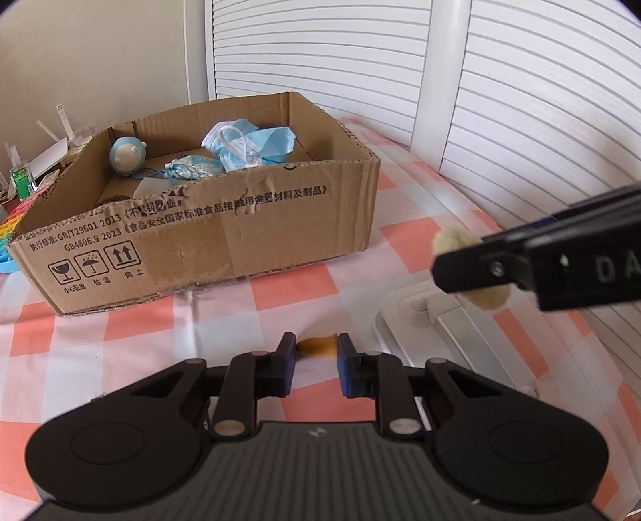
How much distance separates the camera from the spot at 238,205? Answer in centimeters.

16.1

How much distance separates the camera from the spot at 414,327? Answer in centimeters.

16.1

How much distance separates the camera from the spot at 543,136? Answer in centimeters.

23.6

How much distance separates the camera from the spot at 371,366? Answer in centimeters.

10.3

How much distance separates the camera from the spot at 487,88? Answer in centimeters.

25.8

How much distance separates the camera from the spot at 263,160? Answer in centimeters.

19.7

